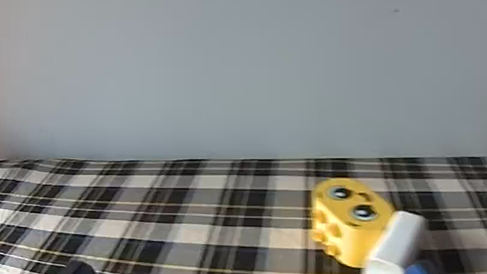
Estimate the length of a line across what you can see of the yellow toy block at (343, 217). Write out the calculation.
Physical size ≈ 5.2 cm
Edge pixels: (323, 251), (364, 184)
Size in the image = sqrt((364 - 323)^2 + (251 - 184)^2) = 79 px
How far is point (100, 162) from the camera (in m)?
0.378
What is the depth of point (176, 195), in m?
0.308
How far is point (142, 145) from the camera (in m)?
0.379
